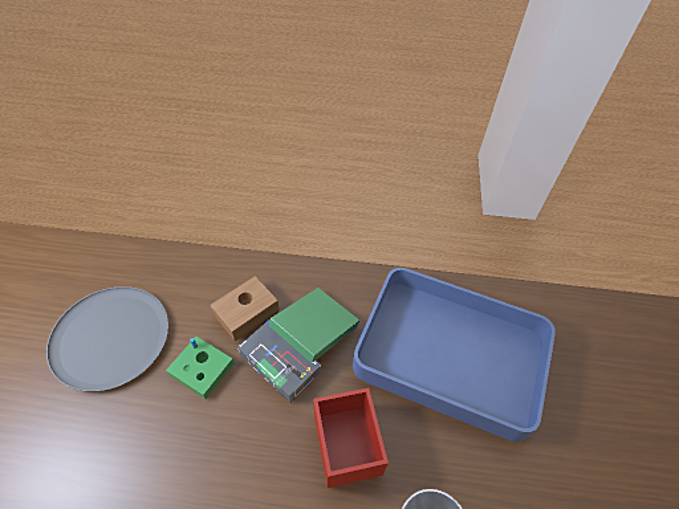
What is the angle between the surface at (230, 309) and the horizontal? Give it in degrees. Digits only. 0
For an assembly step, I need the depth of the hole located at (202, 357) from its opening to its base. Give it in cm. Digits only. 1.7
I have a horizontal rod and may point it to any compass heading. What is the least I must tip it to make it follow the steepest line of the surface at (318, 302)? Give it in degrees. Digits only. 17
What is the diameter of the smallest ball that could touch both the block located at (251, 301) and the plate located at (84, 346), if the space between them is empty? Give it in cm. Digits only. 6.7
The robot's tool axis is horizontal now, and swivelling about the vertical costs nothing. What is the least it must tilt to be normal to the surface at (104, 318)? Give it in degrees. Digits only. 90
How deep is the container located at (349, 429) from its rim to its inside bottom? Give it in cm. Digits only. 5.9
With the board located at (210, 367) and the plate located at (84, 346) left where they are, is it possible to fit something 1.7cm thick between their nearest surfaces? Yes.
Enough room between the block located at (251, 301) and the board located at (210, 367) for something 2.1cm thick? Yes.
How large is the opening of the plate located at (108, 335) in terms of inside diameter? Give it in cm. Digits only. 17.0
